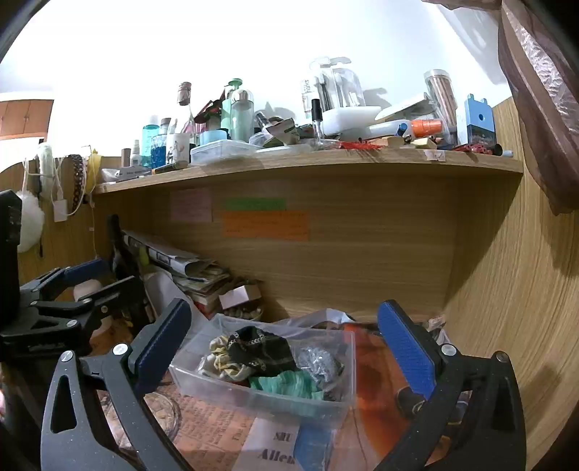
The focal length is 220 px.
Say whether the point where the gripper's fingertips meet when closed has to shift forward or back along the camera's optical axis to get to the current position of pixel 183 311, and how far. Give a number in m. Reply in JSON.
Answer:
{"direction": "back", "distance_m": 0.031}

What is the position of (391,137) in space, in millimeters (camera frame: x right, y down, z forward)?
(106, -101, 185)

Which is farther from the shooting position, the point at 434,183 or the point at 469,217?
the point at 434,183

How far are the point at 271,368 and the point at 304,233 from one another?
272mm

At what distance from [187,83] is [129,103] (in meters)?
0.52

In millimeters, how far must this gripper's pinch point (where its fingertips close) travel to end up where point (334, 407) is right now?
180

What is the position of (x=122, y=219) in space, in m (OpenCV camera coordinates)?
(-0.423, -0.055, 0.472)

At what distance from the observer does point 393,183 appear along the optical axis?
0.38 meters

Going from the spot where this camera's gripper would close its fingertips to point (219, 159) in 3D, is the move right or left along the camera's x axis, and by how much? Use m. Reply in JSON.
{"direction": "left", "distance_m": 0.074}

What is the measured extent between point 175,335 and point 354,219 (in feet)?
1.28

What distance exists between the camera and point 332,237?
444 mm

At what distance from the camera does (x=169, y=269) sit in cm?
44.9

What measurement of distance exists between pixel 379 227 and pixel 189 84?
444mm

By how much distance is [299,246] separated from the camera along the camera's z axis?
0.47 metres

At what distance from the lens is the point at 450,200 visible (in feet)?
1.12

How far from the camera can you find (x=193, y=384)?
0.819ft

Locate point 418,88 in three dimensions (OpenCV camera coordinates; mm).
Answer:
(274, -309, 312)

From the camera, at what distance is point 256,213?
48.4 cm

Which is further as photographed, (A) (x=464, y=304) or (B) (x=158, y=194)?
(B) (x=158, y=194)

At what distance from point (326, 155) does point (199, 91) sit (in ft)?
1.57

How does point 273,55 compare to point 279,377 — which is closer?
point 279,377

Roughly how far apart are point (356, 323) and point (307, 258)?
18.5 centimetres

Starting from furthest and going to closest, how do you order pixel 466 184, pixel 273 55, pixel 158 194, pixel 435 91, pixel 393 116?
1. pixel 158 194
2. pixel 273 55
3. pixel 466 184
4. pixel 435 91
5. pixel 393 116

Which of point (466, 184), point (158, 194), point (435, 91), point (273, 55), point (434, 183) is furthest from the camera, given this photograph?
point (158, 194)

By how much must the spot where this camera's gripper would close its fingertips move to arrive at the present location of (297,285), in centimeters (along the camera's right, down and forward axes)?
(2.9, 6.4, 36.2)

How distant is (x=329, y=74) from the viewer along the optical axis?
1.061ft

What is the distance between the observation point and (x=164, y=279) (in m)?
0.43
